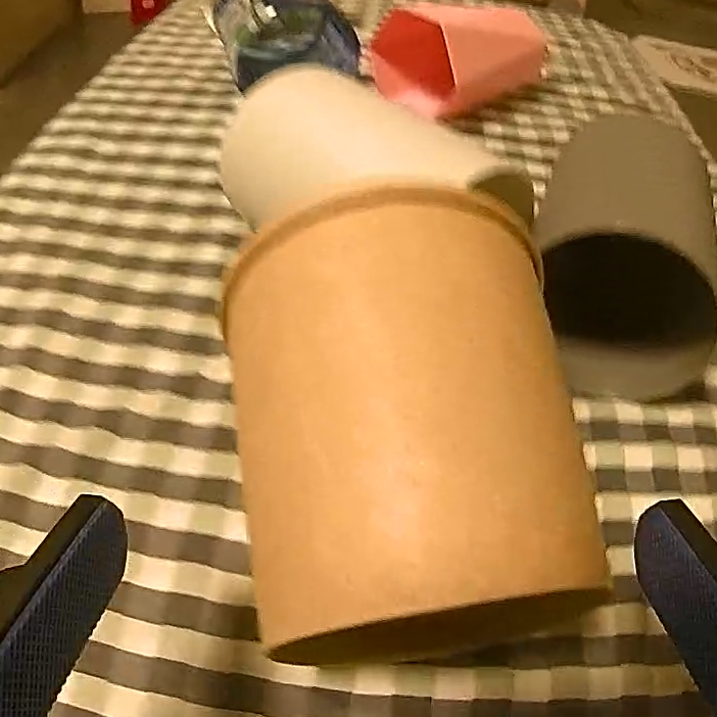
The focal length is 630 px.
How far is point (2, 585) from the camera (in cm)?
7.4
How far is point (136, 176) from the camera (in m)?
0.280
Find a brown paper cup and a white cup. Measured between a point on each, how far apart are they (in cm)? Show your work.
Brown paper cup: pixel (415, 476), depth ≈ 10.3 cm
White cup: pixel (307, 135), depth ≈ 19.9 cm
Offset across the image ≈ 9.2 cm
Depth offset = 19.9 − 10.3 = 9.6 cm
Straight-line distance = √(offset across the image² + depth offset²) = √(9.2² + 9.6²) = 13.3 cm
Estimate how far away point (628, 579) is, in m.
0.163
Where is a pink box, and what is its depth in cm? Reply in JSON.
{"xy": [438, 57], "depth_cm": 32.2}
